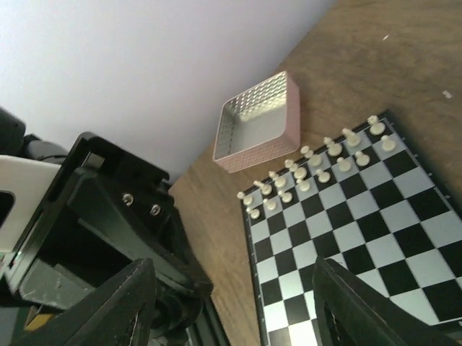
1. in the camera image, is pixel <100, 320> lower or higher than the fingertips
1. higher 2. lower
2
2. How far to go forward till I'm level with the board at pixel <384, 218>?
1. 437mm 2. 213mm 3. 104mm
2
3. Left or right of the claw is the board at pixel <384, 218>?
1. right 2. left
1
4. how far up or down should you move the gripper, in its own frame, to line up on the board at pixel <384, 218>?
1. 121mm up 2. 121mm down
2
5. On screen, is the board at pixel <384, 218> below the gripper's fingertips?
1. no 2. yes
1
